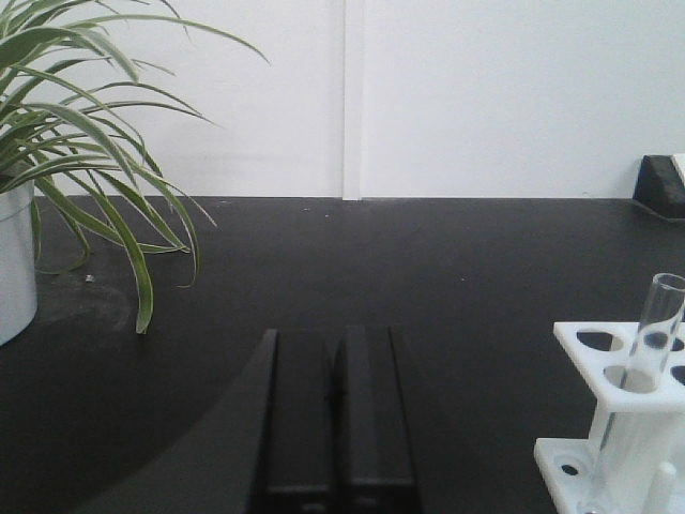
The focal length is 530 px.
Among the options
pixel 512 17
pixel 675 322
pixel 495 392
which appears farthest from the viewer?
pixel 512 17

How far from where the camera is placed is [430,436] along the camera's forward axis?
3.14 inches

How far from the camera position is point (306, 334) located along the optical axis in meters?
0.112

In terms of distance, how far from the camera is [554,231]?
68.3 cm

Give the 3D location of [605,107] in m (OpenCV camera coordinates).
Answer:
(0.394, -0.179, 0.763)

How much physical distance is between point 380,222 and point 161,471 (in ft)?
2.127

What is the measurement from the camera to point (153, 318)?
48.0cm

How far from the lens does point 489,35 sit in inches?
28.53

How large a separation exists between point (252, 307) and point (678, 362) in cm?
33.9

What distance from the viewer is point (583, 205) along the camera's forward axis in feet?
2.557

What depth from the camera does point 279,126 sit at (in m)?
0.768

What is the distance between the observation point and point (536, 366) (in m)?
0.418

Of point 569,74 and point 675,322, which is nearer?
point 675,322

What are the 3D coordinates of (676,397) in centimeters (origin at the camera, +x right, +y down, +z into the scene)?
(15.8, 7.5, 24.2)

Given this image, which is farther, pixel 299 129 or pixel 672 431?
pixel 299 129

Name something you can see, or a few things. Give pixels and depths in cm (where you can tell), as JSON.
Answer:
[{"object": "white rack", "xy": [583, 363], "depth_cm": 27.2}, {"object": "white pot", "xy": [13, 257]}, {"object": "striped plant", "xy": [75, 130]}]

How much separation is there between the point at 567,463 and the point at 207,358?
10.43 inches

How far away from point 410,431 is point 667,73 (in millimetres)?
846
